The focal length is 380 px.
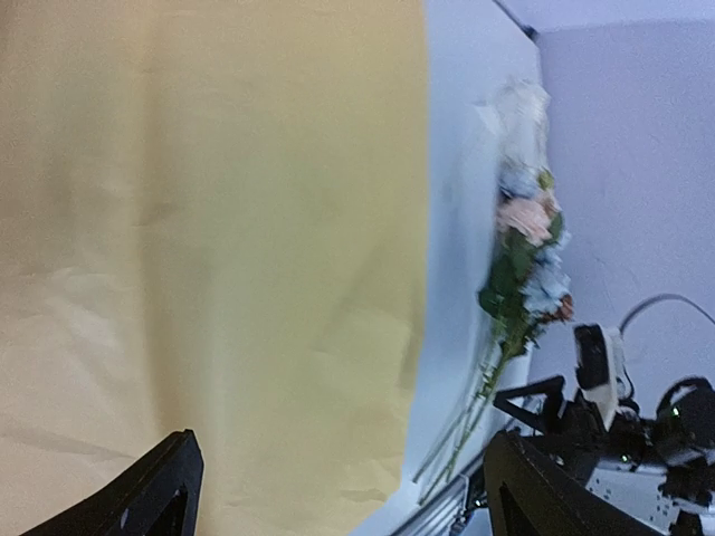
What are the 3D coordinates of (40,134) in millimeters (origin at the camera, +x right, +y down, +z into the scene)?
(-150, -62, 137)

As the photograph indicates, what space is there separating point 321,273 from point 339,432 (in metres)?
0.146

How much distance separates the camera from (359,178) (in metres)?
0.303

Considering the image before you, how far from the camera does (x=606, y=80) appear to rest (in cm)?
50.4

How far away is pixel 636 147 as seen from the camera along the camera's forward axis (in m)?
0.493

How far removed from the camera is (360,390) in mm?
327

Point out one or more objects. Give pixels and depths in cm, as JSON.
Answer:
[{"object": "paper", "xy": [212, 268], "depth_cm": 21.7}]

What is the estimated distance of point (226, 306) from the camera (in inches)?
8.89

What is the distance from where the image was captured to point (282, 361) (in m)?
0.261

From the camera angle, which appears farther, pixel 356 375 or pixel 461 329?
pixel 461 329

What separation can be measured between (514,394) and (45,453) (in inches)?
15.99

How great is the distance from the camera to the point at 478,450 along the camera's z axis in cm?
56.3

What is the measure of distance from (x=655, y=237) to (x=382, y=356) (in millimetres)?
521

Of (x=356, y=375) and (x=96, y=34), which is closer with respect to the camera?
(x=96, y=34)

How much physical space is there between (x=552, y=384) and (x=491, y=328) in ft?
0.632

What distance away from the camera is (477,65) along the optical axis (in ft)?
1.481

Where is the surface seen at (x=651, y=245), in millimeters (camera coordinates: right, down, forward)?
(512, -27, 500)

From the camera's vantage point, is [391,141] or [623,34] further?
[623,34]
